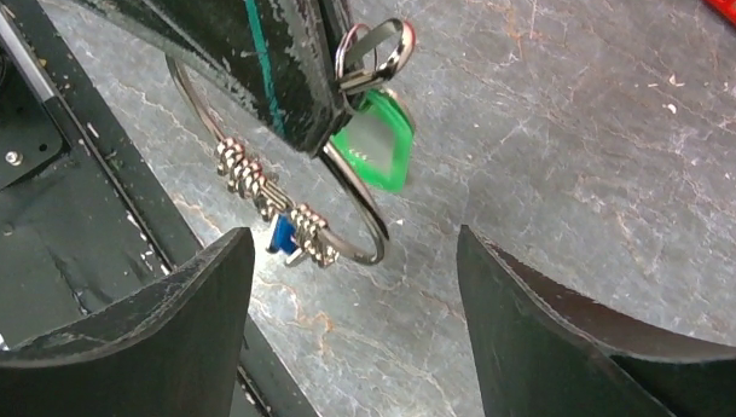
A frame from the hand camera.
sensor-to-point at (317, 412) distance (m) = 0.351
real distance the point at (30, 243) to the point at (650, 115) (m) = 0.475
the point at (73, 64) z-depth (m) = 0.415
camera depth of the point at (650, 115) (m) = 0.404
